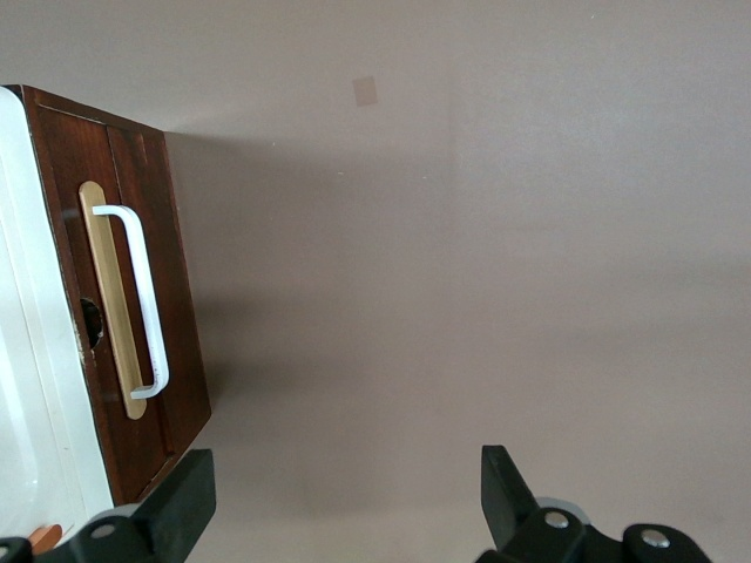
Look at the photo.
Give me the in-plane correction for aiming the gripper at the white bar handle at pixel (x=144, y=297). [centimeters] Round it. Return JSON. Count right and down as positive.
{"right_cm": -19, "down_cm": -1}
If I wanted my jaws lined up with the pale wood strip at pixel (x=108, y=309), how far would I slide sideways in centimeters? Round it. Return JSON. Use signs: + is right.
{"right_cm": -21}
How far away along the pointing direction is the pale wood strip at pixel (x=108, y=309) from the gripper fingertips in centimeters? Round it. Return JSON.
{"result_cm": 22}
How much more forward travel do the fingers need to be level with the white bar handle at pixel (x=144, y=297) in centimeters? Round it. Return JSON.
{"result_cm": 23}
